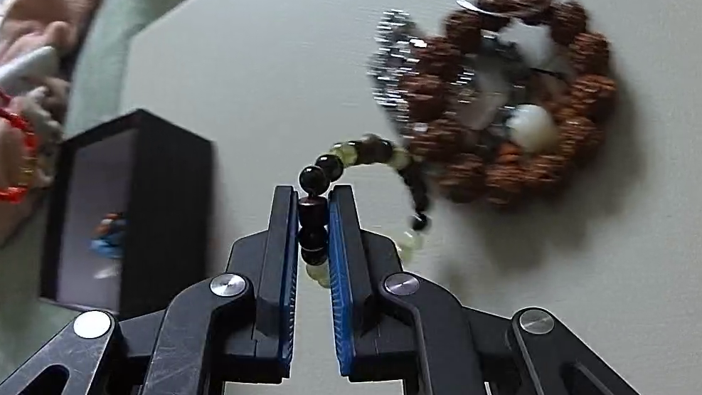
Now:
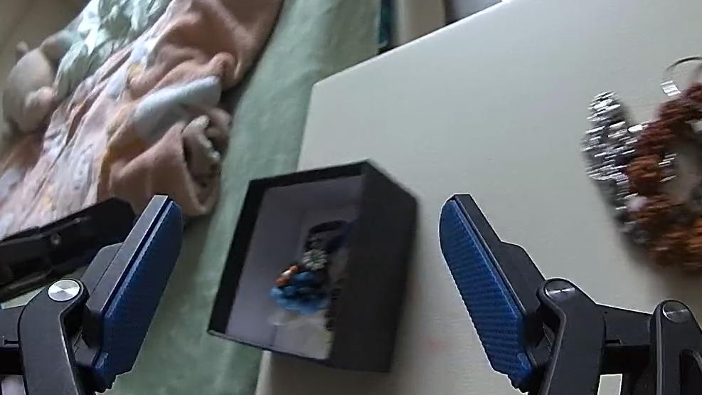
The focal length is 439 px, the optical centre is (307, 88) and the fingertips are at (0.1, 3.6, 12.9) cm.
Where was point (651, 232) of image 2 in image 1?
[438, 163]
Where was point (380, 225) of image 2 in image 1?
[162, 173]
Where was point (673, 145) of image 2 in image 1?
[470, 61]
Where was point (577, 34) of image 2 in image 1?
out of view
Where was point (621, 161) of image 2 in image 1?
[401, 83]
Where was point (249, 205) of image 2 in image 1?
[61, 168]
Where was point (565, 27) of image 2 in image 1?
out of view
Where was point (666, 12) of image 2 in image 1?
out of view
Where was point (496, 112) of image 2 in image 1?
[286, 44]
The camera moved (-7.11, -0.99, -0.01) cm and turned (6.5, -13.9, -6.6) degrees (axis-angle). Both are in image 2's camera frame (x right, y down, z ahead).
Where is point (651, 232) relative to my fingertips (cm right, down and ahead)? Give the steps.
In image 1: (438, 163)
Lens distortion: too large to triangulate
Estimated depth ≈ 14.6 cm
Right of the camera ≈ 15.6 cm
Down from the camera ≈ 6.5 cm
Offset = (right, down, depth) - fingertips = (15.6, 6.5, 14.6) - (0.1, 3.6, 12.9) = (15.5, 2.9, 1.7) cm
Between the fingers? no
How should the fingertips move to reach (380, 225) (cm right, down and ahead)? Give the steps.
In image 1: (162, 173)
Lens distortion: too large to triangulate
Estimated depth ≈ 23.8 cm
Right of the camera ≈ 4.1 cm
Down from the camera ≈ 7.7 cm
Offset = (right, down, depth) - fingertips = (4.1, 7.7, 23.8) - (0.1, 3.6, 12.9) = (4.0, 4.1, 10.9) cm
Between the fingers? no
